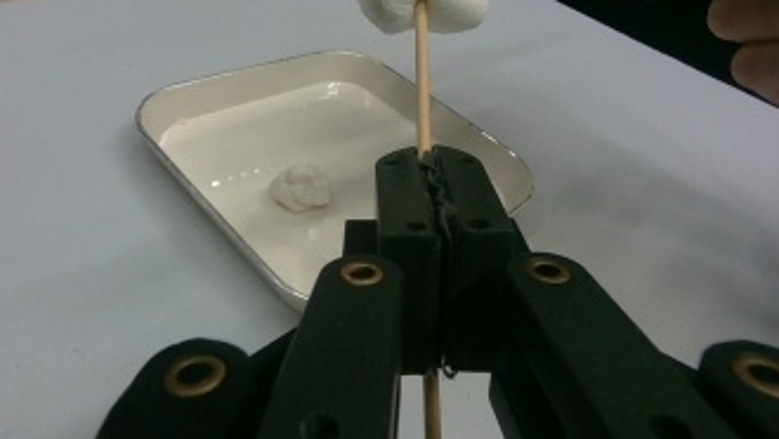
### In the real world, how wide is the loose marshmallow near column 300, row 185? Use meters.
~0.026 m

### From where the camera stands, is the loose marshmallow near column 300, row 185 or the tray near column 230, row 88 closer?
the loose marshmallow

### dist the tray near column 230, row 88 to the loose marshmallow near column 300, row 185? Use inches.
~3.2 in

